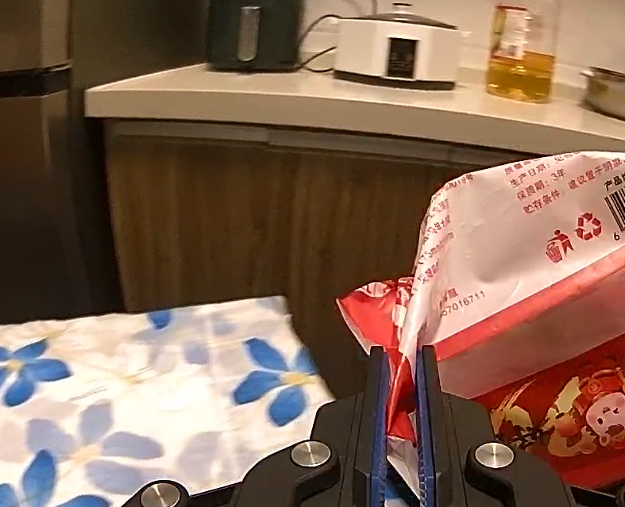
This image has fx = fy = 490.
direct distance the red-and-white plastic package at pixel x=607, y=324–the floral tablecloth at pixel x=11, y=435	36.5 centimeters
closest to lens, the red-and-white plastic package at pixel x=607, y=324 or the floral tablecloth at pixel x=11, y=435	The red-and-white plastic package
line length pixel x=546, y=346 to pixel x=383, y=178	66.5 centimeters
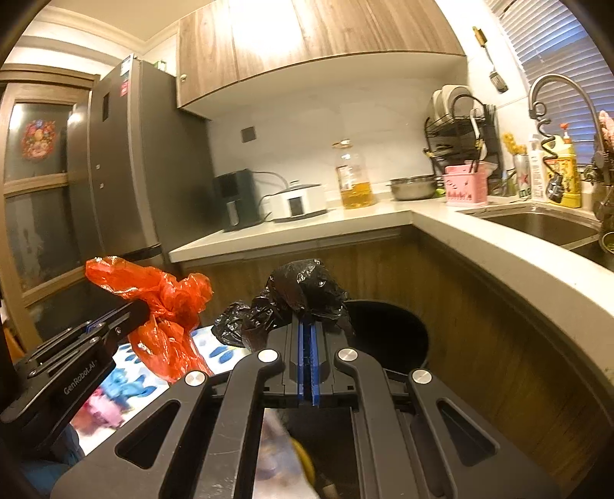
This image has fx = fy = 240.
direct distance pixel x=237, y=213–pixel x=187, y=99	70.1 centimeters
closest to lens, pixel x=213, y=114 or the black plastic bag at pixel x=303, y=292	The black plastic bag at pixel x=303, y=292
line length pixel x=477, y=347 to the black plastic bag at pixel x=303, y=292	46.7 centimeters
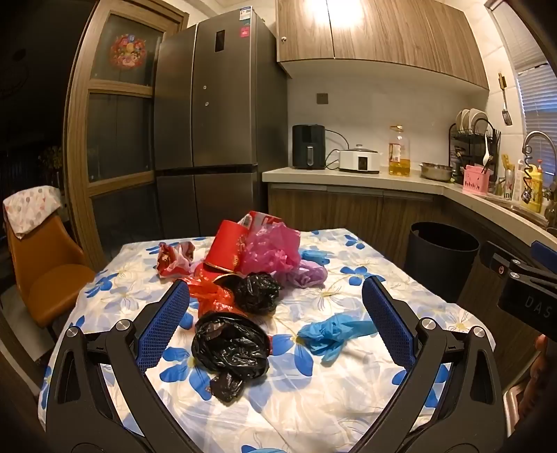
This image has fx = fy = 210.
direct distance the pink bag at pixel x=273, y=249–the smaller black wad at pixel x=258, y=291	9.3 centimeters
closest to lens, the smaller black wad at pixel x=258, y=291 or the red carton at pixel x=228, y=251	The smaller black wad
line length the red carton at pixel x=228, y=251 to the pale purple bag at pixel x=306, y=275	15.3 centimeters
